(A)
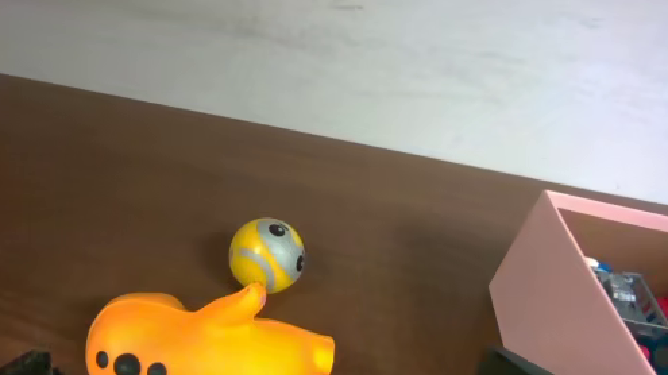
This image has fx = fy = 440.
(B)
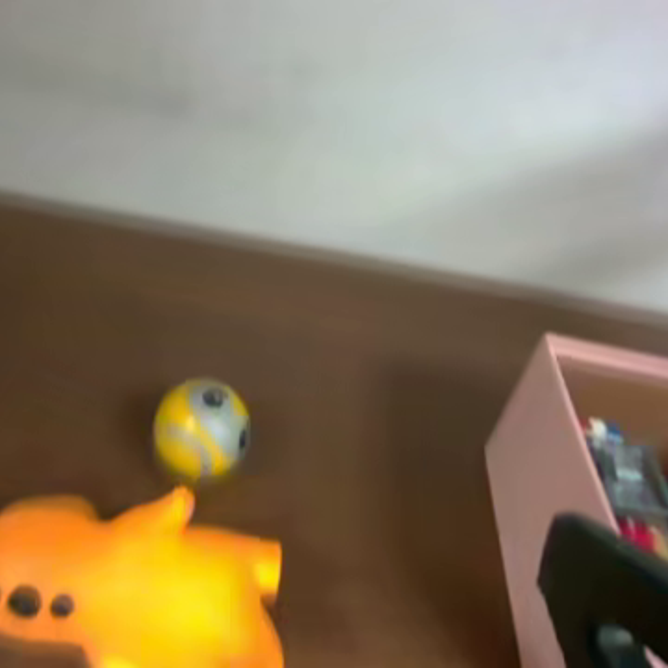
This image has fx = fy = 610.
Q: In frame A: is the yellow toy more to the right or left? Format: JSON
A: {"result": "left"}
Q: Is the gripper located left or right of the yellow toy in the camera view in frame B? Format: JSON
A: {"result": "right"}
